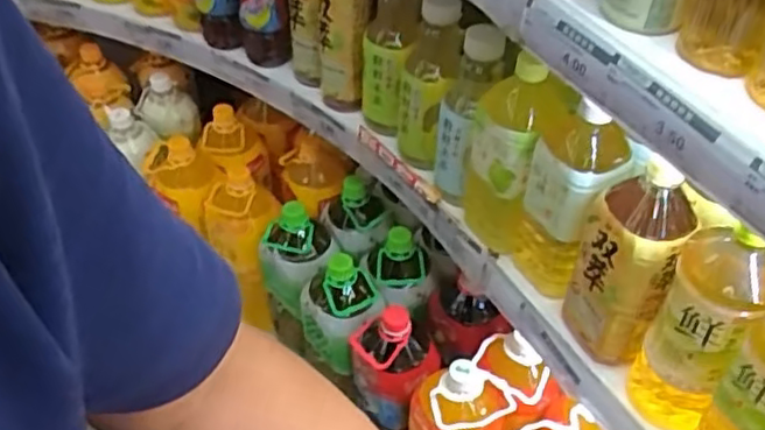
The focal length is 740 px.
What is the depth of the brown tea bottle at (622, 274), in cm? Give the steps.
Endpoints: (671, 165), (582, 348)
True span ≈ 18.5 cm
Apparent span = √((671 − 582)² + (348 − 165)²) = 203 px
Depth = focal length × true span ÷ apparent span = 740 × 18.5 ÷ 203 = 67.4 cm
